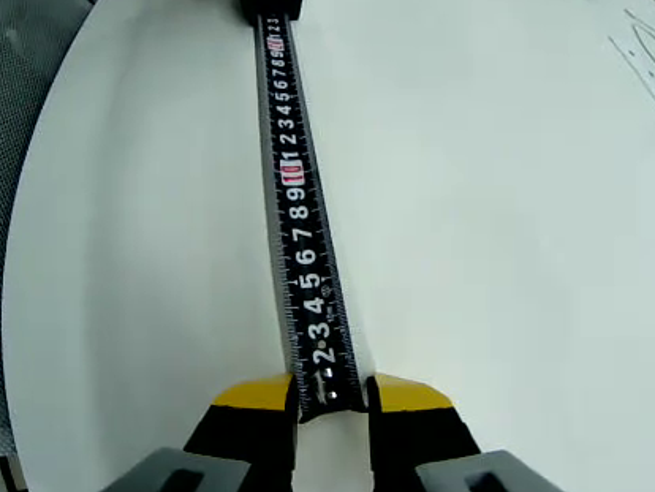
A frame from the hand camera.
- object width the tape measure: 2.5 centimetres
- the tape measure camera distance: 13.2 centimetres
